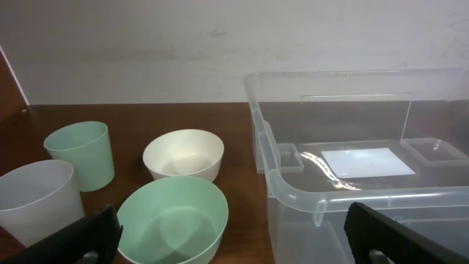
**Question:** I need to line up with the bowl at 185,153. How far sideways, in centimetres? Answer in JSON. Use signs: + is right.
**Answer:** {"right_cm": -8.6}

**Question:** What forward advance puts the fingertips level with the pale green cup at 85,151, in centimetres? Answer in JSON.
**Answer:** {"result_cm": 19.4}

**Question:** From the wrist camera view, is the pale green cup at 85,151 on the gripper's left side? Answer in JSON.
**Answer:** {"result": true}

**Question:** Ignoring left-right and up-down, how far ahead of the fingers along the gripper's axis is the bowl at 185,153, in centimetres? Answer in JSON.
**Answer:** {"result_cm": 27.6}

